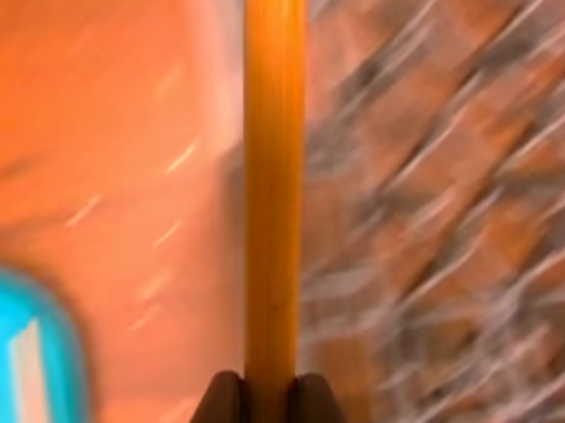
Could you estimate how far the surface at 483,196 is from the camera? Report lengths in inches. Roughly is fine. 11
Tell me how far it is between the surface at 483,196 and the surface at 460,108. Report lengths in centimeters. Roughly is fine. 4
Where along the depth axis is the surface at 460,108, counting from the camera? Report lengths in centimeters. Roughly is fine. 29
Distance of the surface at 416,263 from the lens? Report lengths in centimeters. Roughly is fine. 29
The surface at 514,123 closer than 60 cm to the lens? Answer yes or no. yes
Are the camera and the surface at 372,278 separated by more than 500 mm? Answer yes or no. no
